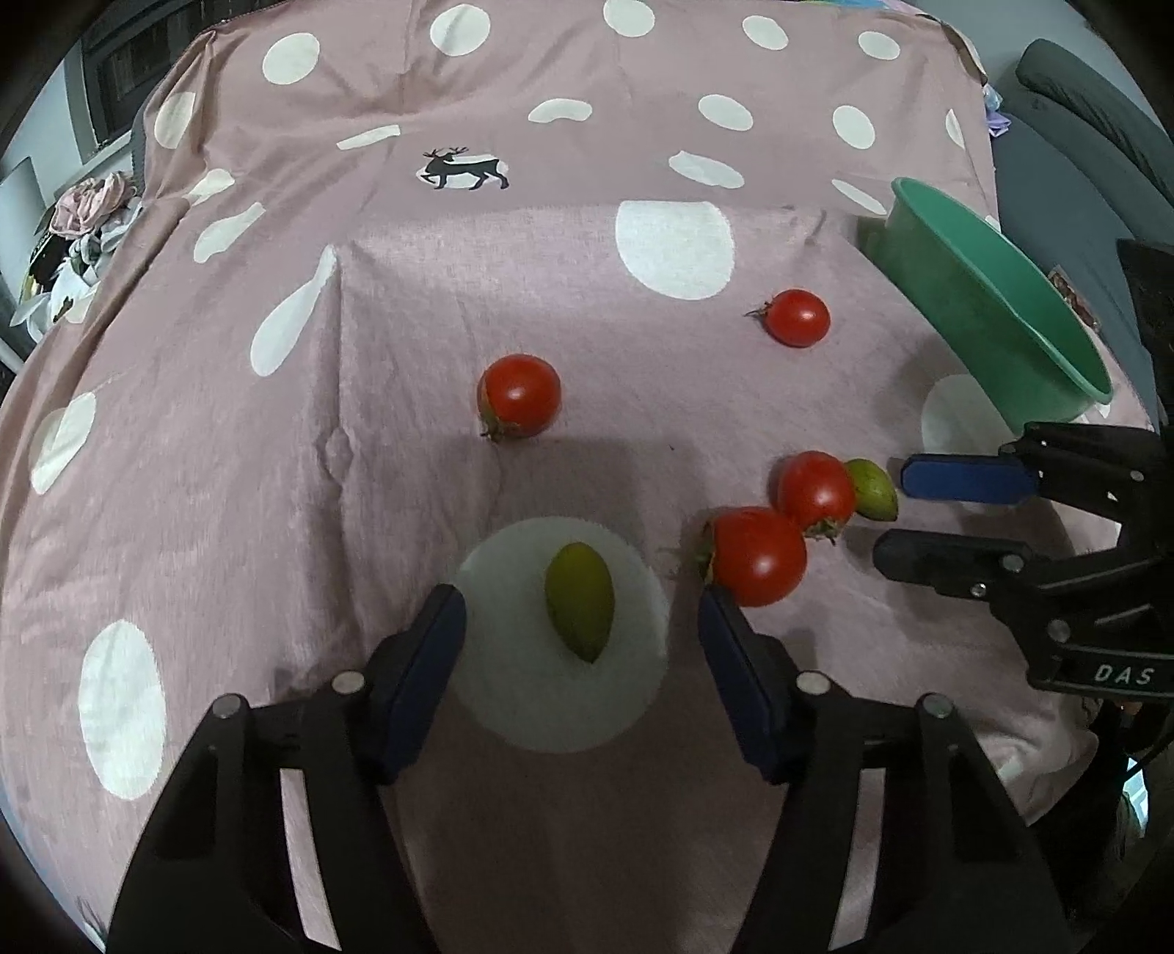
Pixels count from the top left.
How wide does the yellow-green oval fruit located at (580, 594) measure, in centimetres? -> 1.8
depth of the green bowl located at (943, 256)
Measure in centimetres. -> 15.2
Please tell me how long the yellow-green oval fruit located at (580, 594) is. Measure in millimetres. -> 31
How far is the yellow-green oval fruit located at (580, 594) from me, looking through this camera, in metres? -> 0.114
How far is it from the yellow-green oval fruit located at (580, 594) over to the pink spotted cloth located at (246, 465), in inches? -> 5.2
